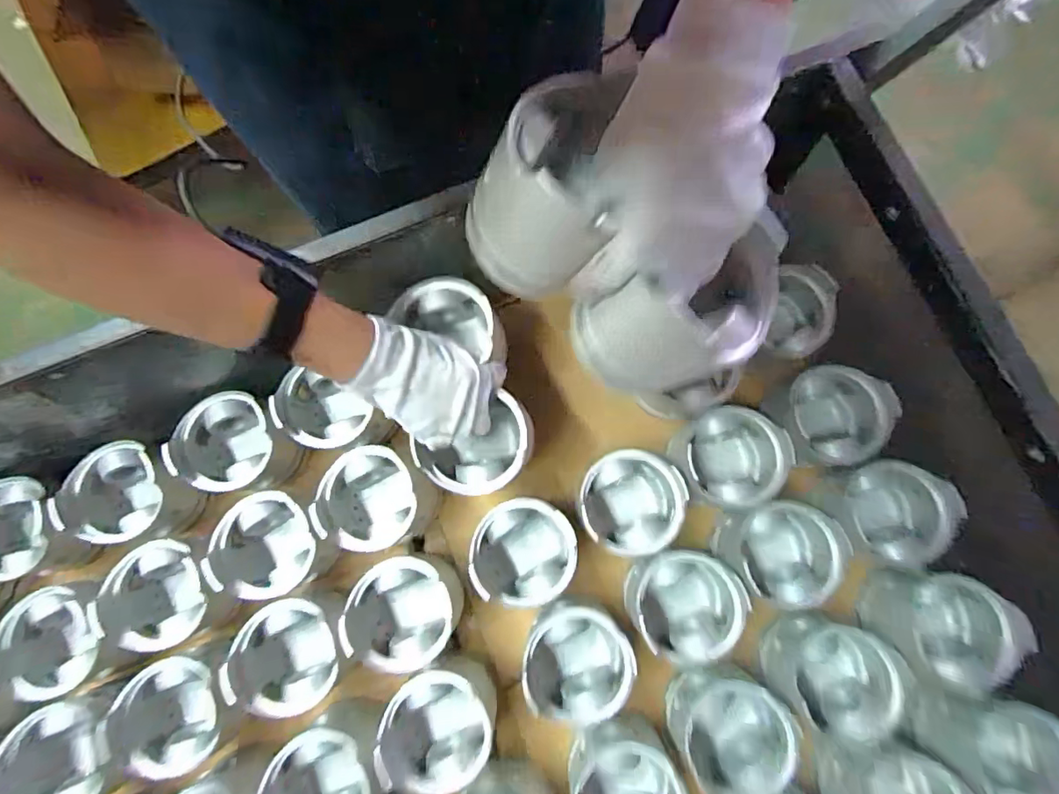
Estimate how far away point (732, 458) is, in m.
0.536
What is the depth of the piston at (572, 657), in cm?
53.8
